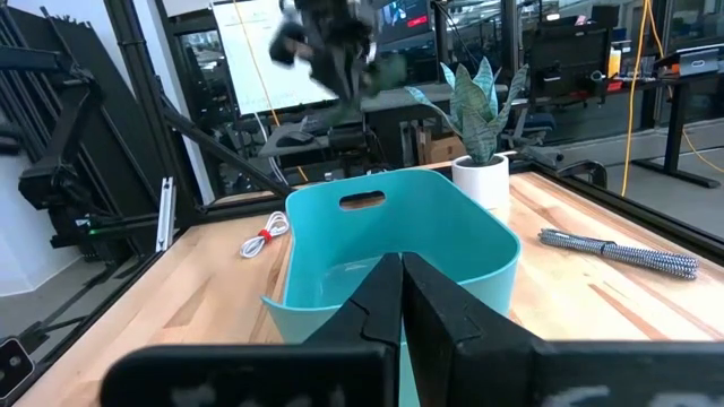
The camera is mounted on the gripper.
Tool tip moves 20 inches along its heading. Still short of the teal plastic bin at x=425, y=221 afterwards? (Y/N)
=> N
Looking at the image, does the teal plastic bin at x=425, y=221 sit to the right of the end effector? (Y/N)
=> Y
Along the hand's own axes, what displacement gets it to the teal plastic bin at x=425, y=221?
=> right by 2.3 inches / down by 4.7 inches / forward by 12.4 inches
